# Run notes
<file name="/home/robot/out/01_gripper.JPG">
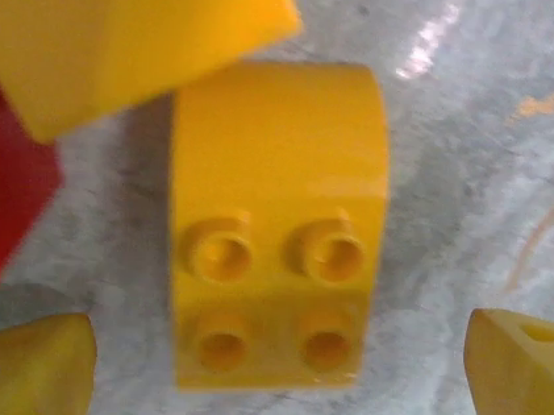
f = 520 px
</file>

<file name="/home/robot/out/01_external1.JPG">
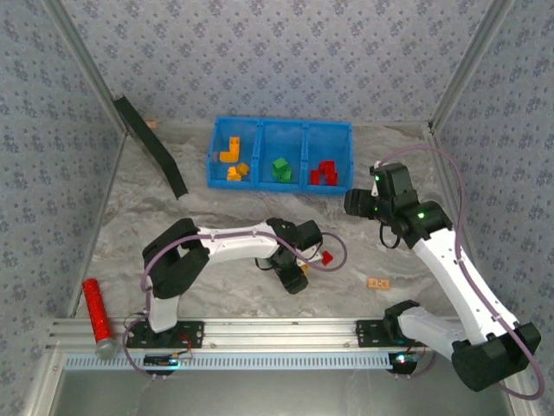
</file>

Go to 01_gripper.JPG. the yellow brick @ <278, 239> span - 5.3 cm
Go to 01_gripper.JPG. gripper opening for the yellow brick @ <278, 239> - 3.1 cm
